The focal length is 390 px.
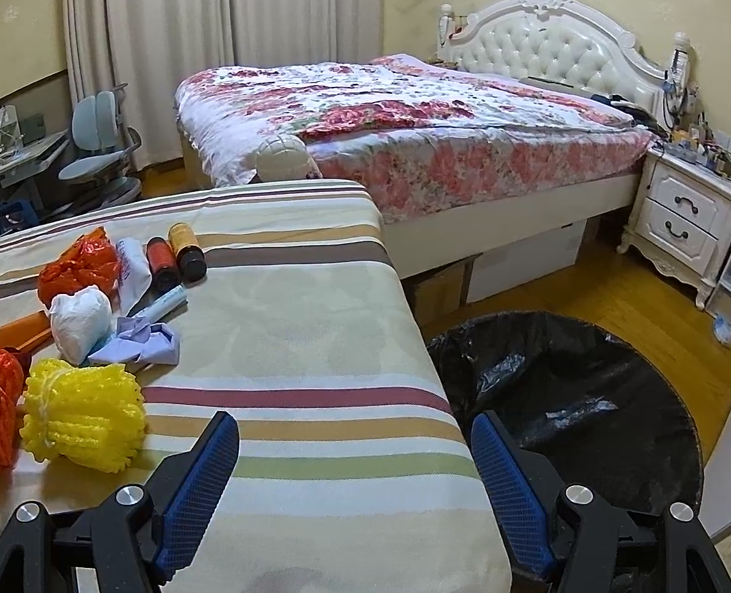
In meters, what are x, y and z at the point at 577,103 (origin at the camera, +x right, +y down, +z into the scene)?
(0.912, -0.846, 1.337)

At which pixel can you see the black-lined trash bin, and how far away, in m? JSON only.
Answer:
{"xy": [562, 398], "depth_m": 0.351}

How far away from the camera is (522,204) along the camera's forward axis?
42.09 inches

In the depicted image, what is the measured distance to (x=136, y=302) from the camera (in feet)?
0.794

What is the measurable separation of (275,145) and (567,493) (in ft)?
2.091

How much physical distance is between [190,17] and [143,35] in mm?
361

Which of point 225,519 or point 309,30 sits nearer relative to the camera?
point 225,519

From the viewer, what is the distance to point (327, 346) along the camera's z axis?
23.1 cm

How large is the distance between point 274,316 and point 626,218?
6.580 feet

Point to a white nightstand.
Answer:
(688, 216)

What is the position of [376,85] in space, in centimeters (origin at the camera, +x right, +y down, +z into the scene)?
(4.6, -79.6, 130.0)

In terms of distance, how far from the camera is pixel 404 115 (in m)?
0.811

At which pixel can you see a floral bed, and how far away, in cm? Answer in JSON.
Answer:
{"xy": [418, 122], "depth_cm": 80.3}

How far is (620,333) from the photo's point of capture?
3.837ft

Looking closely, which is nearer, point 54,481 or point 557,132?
point 54,481

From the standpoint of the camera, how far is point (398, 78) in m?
1.652

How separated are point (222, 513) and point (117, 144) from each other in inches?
104.93

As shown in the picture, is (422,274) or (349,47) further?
(349,47)

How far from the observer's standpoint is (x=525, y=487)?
2.96 inches

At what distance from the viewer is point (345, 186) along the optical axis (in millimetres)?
450
